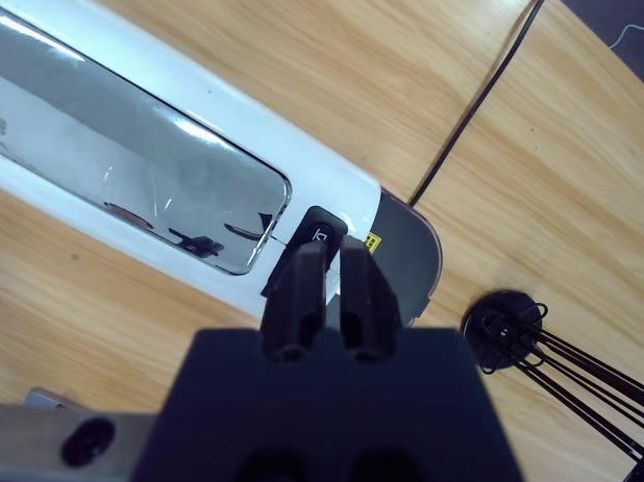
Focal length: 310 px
| farther of pixel [93, 224] and pixel [103, 355] | pixel [103, 355] |
| pixel [250, 212] or pixel [607, 80] farther away | pixel [607, 80] |
| distance camera to pixel [237, 11] (centimeters) | 31.9 |
| pixel [543, 34] observed depth (centimeters) | 34.7 |
